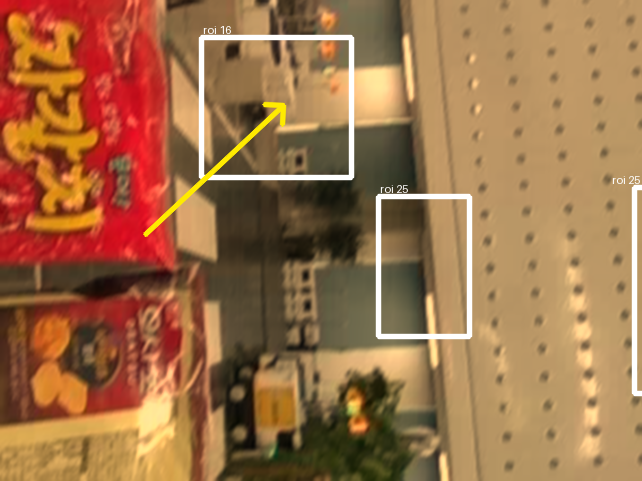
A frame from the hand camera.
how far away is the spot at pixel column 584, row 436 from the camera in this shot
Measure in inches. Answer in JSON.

{"value_in": 20.0}

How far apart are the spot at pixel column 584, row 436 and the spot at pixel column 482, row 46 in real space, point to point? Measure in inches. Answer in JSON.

{"value_in": 9.1}

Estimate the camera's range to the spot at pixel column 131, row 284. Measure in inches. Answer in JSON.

{"value_in": 20.1}

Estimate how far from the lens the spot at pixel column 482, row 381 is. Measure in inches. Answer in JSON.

{"value_in": 20.1}

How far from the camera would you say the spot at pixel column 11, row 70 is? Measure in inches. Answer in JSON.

{"value_in": 17.6}

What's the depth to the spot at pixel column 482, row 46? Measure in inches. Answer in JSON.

{"value_in": 20.2}

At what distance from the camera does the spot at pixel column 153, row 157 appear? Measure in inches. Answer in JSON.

{"value_in": 19.5}

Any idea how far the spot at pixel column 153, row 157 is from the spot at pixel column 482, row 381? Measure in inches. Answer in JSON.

{"value_in": 9.0}

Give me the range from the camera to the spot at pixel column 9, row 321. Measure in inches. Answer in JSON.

{"value_in": 18.0}

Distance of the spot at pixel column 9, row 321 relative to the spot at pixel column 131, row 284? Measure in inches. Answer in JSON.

{"value_in": 3.1}

